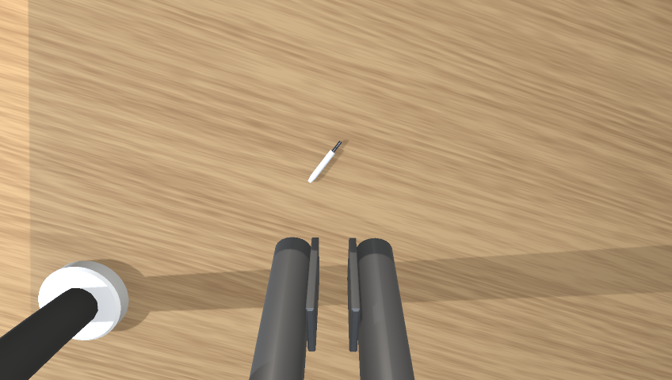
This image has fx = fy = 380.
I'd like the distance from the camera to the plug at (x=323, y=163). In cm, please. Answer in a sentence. The range from the camera to the plug at (x=323, y=163) is 40.3cm.
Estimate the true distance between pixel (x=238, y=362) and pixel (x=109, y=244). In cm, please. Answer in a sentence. The real-world distance between pixel (x=238, y=362) and pixel (x=109, y=244) is approximately 20.4cm.
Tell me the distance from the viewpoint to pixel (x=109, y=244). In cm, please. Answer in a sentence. The estimated depth of pixel (x=109, y=244) from the camera is 42.3cm.
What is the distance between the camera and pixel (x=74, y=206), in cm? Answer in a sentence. Pixel (x=74, y=206) lies at roughly 41.3cm from the camera.
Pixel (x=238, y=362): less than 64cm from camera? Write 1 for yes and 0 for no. 1
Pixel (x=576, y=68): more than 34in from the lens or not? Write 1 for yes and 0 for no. 0
